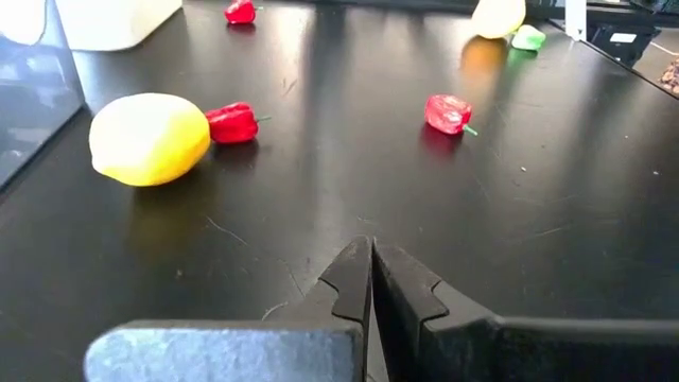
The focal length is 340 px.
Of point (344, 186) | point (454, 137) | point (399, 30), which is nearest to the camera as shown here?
point (344, 186)

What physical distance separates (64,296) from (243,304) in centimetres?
7.7

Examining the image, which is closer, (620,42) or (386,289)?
(386,289)

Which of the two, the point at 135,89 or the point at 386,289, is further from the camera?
the point at 135,89

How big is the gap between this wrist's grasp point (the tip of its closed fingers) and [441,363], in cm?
5.9

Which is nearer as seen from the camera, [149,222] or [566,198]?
[149,222]

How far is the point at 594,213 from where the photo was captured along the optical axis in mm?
223

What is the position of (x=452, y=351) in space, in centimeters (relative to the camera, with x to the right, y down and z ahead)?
(1.5, 2.2, 4.8)

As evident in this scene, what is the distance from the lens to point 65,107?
24.1 cm

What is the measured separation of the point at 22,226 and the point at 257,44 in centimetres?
28.5

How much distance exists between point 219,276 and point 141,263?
38mm

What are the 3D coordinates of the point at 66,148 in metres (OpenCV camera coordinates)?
(-0.180, -0.030, 0.222)

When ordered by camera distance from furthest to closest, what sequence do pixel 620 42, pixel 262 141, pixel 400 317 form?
1. pixel 620 42
2. pixel 262 141
3. pixel 400 317

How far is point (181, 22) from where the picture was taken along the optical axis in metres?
0.407

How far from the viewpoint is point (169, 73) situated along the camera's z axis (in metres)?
0.312

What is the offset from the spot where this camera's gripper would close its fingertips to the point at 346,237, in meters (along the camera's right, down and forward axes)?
(-0.008, 0.004, 0.079)

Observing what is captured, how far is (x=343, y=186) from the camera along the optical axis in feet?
0.720

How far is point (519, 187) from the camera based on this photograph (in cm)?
23.7

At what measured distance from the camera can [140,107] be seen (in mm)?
183

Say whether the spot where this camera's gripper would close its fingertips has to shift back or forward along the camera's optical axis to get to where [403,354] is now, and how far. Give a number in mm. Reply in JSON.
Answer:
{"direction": "back", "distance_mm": 40}

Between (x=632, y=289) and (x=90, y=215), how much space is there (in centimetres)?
29.3

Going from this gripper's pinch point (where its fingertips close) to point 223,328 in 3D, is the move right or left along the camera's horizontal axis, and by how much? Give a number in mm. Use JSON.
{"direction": "left", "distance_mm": 22}

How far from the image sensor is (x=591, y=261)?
0.193m

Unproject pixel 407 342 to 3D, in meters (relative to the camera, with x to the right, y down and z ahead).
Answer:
(0.013, 0.029, 0.067)

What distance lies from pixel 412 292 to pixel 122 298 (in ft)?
0.461

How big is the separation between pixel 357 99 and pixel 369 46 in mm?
136

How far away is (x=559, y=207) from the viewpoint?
0.739 feet
